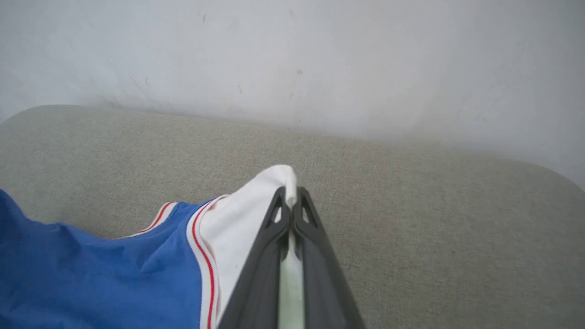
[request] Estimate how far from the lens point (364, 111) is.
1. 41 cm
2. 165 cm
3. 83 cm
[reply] 1
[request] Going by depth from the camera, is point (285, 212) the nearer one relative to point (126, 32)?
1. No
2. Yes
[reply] 2
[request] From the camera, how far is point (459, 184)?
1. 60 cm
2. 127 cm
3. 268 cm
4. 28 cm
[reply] 4
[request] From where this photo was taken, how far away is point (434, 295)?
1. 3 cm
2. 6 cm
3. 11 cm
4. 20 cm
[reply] 4
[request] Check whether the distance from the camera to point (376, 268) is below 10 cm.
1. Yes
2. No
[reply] 2
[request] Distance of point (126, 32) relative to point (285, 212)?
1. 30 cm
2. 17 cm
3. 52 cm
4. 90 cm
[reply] 3
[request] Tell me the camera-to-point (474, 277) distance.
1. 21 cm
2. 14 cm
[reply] 1
